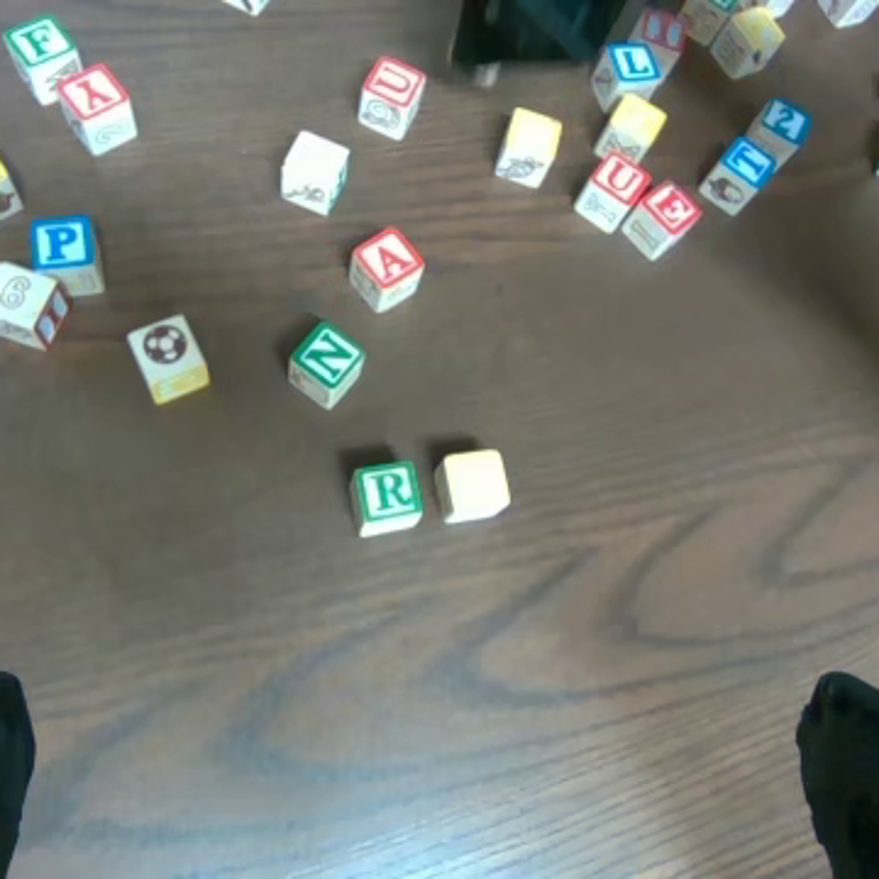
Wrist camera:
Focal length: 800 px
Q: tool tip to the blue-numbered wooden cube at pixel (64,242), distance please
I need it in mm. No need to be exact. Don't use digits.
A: three hundred seventy-eight millimetres
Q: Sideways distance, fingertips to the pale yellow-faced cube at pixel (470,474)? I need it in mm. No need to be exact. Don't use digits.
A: right thirty-one millimetres
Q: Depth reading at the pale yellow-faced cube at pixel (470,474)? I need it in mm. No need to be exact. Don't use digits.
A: four hundred six millimetres
